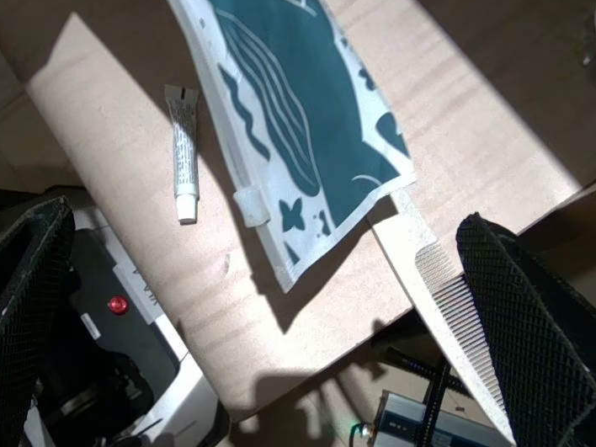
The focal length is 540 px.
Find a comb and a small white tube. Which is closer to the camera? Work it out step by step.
Comb: pixel (427, 270), depth ≈ 26.5 cm
Small white tube: pixel (180, 96), depth ≈ 29.3 cm
Comparison: 26.5 < 29.3
Closer to the camera: comb
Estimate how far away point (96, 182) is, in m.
0.306
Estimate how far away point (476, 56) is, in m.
0.289
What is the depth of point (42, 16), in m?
0.320
